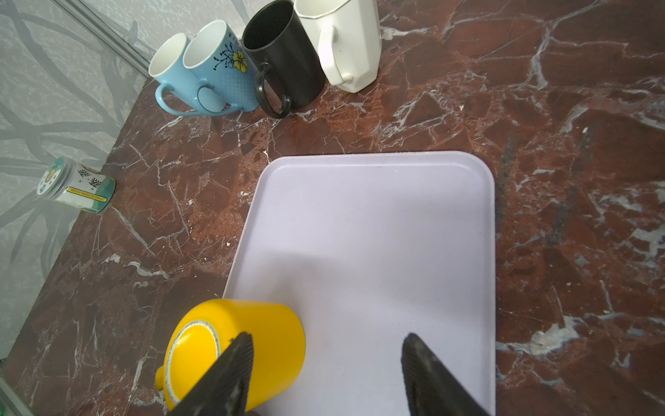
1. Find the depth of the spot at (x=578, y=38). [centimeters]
Close to 23.3 centimeters.
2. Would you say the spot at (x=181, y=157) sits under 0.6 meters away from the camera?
yes
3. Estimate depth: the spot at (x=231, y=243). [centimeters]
Somewhere near 32.5 centimeters.
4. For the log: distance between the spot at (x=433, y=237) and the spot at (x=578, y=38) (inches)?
Straight line: 9.4 inches.
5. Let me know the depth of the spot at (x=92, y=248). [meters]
Somewhere near 0.465 meters.
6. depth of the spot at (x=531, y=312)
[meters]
Depth: 0.179 meters.
